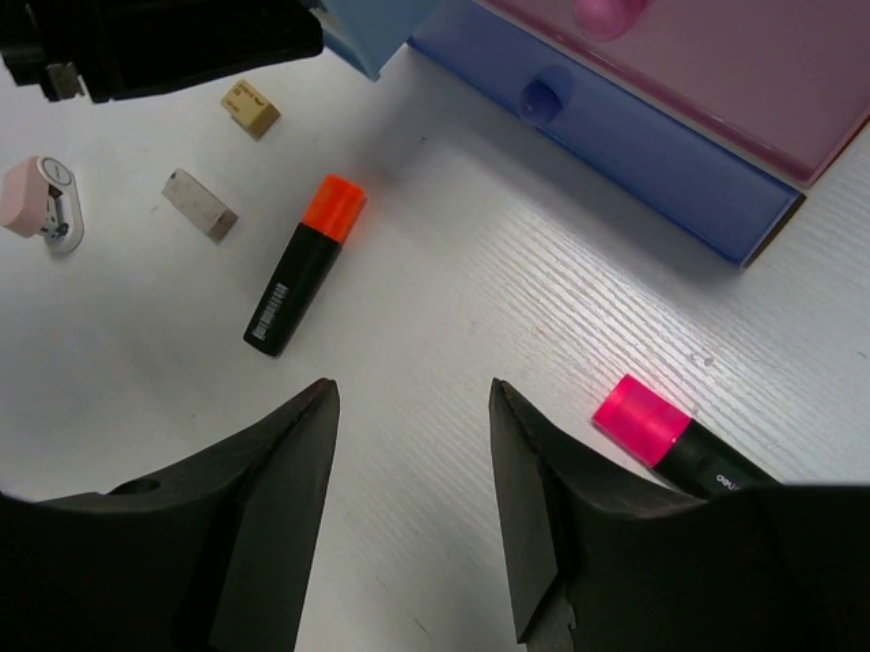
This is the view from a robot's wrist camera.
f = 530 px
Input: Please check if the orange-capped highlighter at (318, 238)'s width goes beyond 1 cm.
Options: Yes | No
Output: Yes
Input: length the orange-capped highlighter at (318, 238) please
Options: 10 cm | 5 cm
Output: 10 cm
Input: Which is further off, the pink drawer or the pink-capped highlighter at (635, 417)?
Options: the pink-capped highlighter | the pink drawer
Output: the pink-capped highlighter
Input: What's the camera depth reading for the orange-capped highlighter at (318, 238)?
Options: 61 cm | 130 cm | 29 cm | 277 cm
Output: 29 cm
